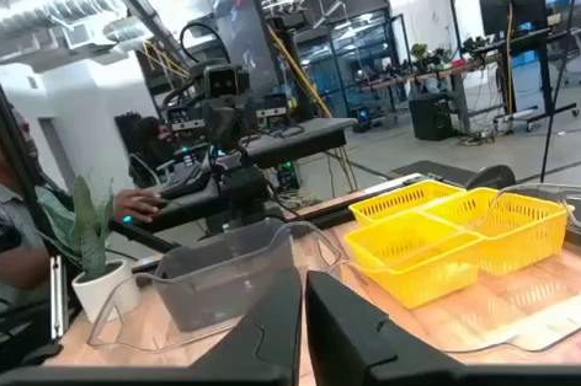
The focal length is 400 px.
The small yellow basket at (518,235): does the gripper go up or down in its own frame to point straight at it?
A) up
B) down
B) down
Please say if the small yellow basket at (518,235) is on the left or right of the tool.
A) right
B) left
A) right
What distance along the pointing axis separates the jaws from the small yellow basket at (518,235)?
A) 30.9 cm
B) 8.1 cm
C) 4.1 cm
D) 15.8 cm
A) 30.9 cm
